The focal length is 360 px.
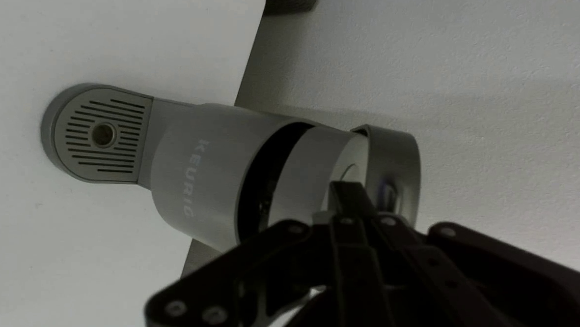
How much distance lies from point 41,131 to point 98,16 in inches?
5.29

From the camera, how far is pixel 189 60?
0.489 metres

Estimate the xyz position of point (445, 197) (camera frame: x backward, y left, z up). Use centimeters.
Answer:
(-61.4, -26.3, -5.7)

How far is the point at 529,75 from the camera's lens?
57.6 cm

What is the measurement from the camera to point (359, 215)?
0.443 feet

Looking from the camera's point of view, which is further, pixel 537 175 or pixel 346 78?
pixel 346 78

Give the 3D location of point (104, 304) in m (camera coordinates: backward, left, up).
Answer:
(-0.466, 0.242, -0.184)

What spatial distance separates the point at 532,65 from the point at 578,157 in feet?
0.517

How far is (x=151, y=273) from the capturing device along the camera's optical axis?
519 millimetres

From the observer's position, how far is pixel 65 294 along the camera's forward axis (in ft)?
1.379

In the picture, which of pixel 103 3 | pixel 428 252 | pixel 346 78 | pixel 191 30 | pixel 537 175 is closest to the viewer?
pixel 428 252

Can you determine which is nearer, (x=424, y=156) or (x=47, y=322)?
(x=47, y=322)

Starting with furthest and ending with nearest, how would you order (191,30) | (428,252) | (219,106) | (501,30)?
(501,30), (191,30), (219,106), (428,252)

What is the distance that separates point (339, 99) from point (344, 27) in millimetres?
163

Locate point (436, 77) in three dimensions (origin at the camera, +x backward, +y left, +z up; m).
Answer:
(-0.658, -0.265, 0.156)

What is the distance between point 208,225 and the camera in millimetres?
231

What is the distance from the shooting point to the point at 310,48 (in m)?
0.825

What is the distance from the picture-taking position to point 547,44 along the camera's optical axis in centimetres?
57.0

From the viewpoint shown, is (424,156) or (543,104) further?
(424,156)

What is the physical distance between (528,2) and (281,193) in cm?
62.1

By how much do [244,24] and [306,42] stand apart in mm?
302

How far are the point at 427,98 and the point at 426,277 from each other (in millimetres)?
625

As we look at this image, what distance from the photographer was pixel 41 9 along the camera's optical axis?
1.109 ft
